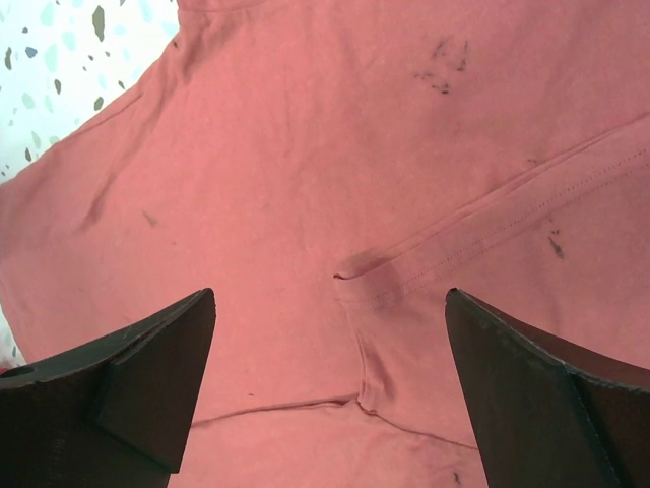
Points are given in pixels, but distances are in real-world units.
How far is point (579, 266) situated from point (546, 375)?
5.89 inches

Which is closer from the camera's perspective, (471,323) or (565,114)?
(471,323)

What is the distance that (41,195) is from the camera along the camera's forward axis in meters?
0.379

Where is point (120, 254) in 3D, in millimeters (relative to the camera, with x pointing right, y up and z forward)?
(-186, -4, 347)

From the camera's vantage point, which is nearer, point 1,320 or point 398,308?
point 398,308

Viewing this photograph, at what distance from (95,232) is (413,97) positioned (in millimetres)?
298

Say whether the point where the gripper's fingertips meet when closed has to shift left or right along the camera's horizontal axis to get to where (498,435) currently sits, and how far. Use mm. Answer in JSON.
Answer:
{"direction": "right", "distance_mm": 44}

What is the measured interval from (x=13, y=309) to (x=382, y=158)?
0.453 m

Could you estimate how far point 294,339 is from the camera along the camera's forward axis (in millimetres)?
286

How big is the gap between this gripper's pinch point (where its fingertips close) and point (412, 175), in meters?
0.110

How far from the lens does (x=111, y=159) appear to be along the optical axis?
0.329m

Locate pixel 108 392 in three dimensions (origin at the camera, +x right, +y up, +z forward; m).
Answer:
(-0.045, -0.028, 0.079)

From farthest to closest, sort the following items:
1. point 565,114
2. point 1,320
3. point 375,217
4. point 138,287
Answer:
point 1,320
point 138,287
point 375,217
point 565,114

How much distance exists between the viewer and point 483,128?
0.208m

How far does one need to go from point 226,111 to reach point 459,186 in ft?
0.536

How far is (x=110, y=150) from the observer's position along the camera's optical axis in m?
0.327

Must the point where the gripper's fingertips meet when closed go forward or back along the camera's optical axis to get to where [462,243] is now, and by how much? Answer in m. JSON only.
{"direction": "forward", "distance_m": 0.075}

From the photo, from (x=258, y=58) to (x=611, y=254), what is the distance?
23.2 centimetres

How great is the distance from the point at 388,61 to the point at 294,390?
9.06 inches

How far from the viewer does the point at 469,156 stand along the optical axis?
214 millimetres

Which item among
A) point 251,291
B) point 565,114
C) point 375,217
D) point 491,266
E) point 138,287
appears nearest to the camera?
point 565,114

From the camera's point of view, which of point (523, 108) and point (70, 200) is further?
point (70, 200)

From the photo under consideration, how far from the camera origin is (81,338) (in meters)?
0.397

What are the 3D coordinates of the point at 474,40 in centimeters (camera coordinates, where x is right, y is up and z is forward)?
(7.2, 10.7, 20.2)

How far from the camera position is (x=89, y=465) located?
0.074m

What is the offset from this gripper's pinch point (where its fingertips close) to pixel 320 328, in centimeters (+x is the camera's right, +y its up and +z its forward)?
(-0.7, -3.6, 12.6)

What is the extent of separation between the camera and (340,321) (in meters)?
0.267
